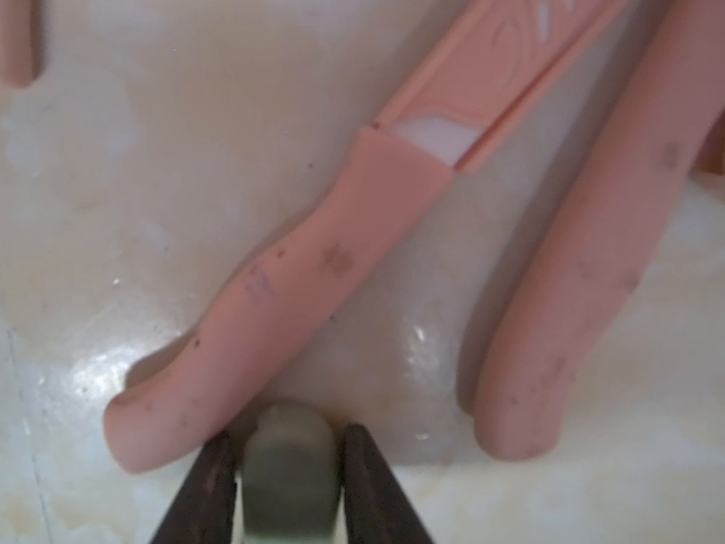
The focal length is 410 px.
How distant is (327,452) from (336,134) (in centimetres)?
6.1

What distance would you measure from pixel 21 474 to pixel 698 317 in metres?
0.158

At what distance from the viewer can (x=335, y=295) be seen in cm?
8.4

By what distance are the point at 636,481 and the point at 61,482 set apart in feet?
0.456

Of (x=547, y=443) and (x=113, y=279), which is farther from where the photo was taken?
(x=547, y=443)

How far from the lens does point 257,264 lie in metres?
0.078

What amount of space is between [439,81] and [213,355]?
2.54 inches

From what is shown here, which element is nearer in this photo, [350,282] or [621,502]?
[350,282]

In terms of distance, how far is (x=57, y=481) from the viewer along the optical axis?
92mm

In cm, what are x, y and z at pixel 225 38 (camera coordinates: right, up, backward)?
(-2.5, 4.0, -6.9)

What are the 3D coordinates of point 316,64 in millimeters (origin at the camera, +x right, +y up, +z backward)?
(-9, 36, -73)

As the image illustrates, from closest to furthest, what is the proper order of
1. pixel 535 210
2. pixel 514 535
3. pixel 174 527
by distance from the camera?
pixel 174 527
pixel 535 210
pixel 514 535

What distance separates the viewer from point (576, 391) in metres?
0.106

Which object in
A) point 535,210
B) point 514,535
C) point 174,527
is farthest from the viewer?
point 514,535

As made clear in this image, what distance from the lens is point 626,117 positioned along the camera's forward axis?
81mm

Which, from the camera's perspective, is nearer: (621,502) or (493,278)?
(493,278)

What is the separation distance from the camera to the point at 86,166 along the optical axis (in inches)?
2.78

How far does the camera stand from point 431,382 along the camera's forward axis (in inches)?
3.93

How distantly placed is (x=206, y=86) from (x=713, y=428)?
0.133 metres

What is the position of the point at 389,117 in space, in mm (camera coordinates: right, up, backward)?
(4, 26, -73)

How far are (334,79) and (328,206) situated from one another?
0.073 ft

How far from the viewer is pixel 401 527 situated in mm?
73

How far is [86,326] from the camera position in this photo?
0.266ft
